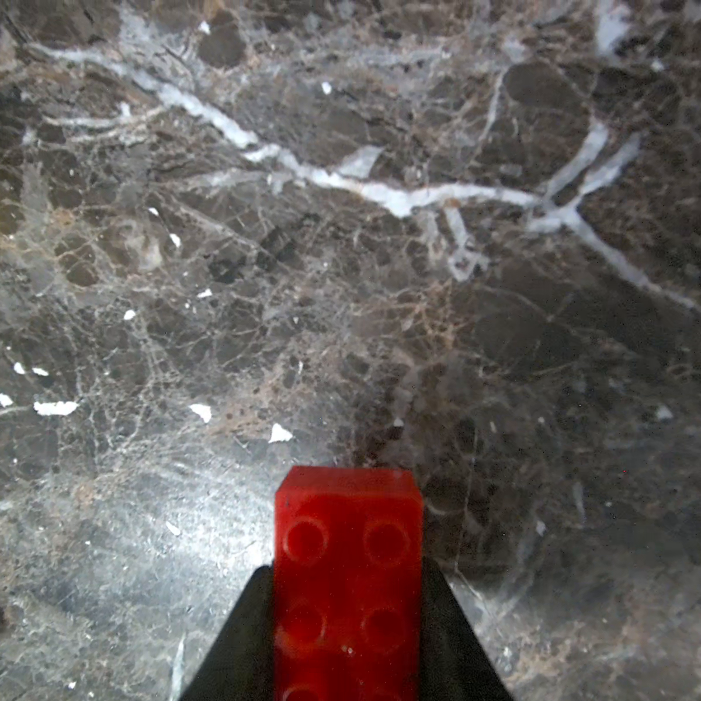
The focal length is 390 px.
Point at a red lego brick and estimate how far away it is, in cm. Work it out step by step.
Position in the image: (348, 514)
Edges: (274, 583), (420, 586)
Apparent span = √((420 - 274)² + (586 - 583)²) = 146 px
Actual span ≈ 3.0 cm
Depth = focal length · actual span / apparent span = 390 · 3.0 / 146 = 8.0 cm
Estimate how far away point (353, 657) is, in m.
0.079
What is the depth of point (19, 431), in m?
0.147
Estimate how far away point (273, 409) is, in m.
0.129
